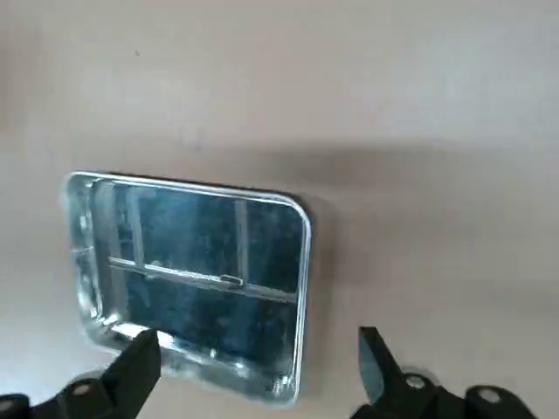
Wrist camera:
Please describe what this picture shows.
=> A shiny, rectangular silver tray with rounded corners and raised ridges rests on a plain, pale surface, with two black gripper fingers visible at the bottom of the view.
Is the tray at (188, 275) further back in the scene than pixel (458, 333)?
=> Yes
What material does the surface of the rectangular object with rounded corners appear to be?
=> Shiny metal or a metallic-looking material
